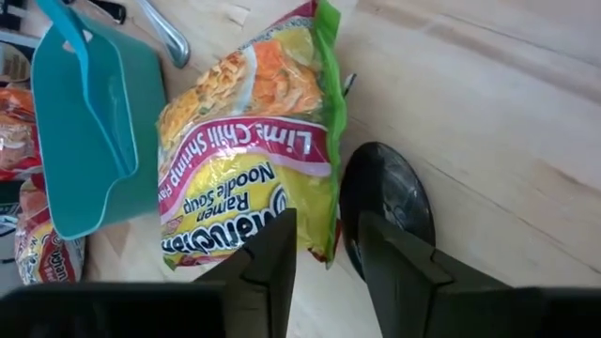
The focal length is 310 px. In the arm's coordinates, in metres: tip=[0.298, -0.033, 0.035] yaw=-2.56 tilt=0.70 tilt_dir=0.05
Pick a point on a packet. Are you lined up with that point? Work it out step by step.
Packet: at (250, 161)
Spot straight below the gripper: (338, 219)
Error right in the image ~ -0.038 m
Error up in the image ~ 0.021 m
Image right, in the arm's axes = (cos(yaw), sin(yaw)) = (cos(-2.56), sin(-2.56)) = (-0.836, -0.549)
Image up, in the arm's axes = (-sin(yaw), cos(yaw)) = (0.549, -0.836)
Move = error right * image right + error up * image up = -0.038 * (-0.836, -0.549) + 0.021 * (0.549, -0.836) = (0.043, 0.003) m
New position = tip + move = (0.298, -0.033) + (0.043, 0.003) = (0.341, -0.030) m
Length of the move = sqrt(0.043**2 + 0.003**2) = 0.043 m
Lined up (within 0.02 m)? 0.043 >= 0.02, so no
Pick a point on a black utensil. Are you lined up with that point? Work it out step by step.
Black utensil: at (390, 196)
Spot straight below the gripper: (338, 219)
Error right in the image ~ 0.007 m
Error up in the image ~ 0.005 m
Image right, in the arm's axes = (cos(yaw), sin(yaw)) = (cos(-2.56), sin(-2.56)) = (-0.836, -0.549)
Image up, in the arm's axes = (-sin(yaw), cos(yaw)) = (0.549, -0.836)
Move = error right * image right + error up * image up = 0.007 * (-0.836, -0.549) + 0.005 * (0.549, -0.836) = (-0.003, -0.008) m
New position = tip + move = (0.298, -0.033) + (-0.003, -0.008) = (0.295, -0.041) m
Length of the move = sqrt((-0.003)**2 + (-0.008)**2) = 0.009 m
Lined up (within 0.02 m)? 0.009 < 0.02, so yes
